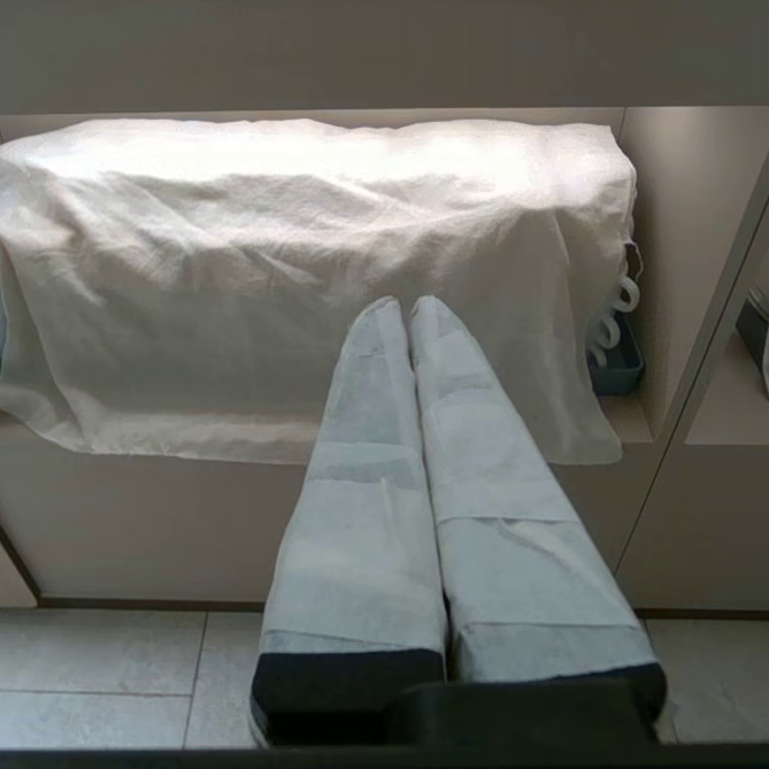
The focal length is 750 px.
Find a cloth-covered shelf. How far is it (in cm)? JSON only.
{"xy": [308, 286], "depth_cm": 81.8}
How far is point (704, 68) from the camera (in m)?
0.540
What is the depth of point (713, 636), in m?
1.083
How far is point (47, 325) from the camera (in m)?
0.852
